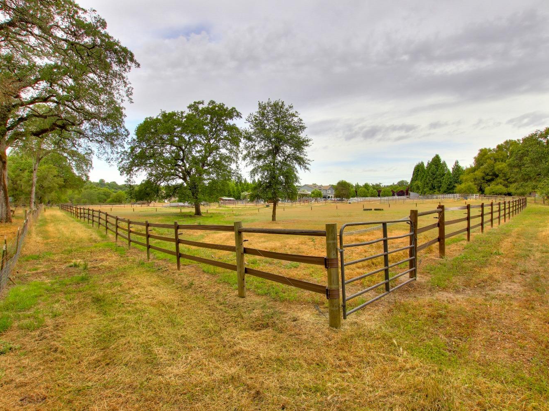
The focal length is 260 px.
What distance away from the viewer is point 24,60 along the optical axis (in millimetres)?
12856

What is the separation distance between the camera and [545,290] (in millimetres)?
4431

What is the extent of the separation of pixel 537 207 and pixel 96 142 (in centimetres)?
4156

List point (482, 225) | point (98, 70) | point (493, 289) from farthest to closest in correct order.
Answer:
point (98, 70), point (482, 225), point (493, 289)

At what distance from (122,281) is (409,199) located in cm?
7575

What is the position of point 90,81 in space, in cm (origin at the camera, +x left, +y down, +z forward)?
(944, -641, 1393)

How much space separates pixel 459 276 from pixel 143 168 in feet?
100

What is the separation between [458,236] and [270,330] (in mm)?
10144

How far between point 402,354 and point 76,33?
16.7 metres

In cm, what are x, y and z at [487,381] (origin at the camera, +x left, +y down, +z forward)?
(-198, 164, 233)

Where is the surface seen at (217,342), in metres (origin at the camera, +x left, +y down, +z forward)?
(0.71, 1.72, 3.31)

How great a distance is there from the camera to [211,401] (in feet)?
7.65

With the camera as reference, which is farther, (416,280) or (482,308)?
(416,280)

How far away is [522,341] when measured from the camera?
2923 millimetres

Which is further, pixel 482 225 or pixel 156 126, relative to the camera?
pixel 156 126

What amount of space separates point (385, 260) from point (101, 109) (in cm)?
1859

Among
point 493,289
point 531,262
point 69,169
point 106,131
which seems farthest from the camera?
point 69,169

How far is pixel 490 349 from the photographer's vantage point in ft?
9.25

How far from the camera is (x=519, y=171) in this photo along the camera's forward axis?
38046 millimetres

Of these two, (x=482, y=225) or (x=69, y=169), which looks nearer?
(x=482, y=225)

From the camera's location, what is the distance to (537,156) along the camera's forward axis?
33.0 metres

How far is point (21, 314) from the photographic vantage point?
14.3 feet

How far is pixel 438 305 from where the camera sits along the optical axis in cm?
402
